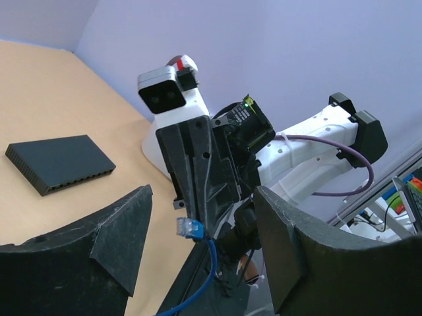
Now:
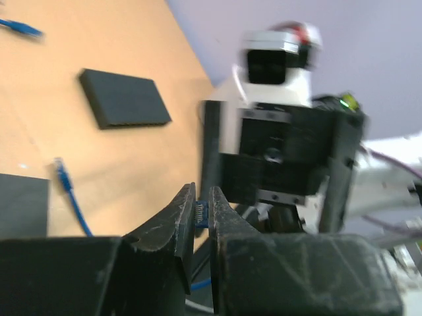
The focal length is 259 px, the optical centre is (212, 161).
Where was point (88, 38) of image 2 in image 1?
[9, 115]
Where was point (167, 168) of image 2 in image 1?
hidden
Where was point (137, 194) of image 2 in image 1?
hidden
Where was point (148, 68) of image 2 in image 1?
[80, 126]
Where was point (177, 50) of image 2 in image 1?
[106, 101]
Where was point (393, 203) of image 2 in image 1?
[333, 171]
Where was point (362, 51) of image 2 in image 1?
[267, 54]
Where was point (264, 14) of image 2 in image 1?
[175, 48]
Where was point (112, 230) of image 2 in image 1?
hidden
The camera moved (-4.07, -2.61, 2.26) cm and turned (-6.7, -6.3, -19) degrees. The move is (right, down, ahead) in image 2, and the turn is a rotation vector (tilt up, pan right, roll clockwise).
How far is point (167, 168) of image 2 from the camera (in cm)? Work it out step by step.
In image 1: hidden, so can't triangulate
Depth ≈ 49.3 cm
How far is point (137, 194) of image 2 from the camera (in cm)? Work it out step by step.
In image 1: hidden, so can't triangulate
Depth ≈ 41.3 cm
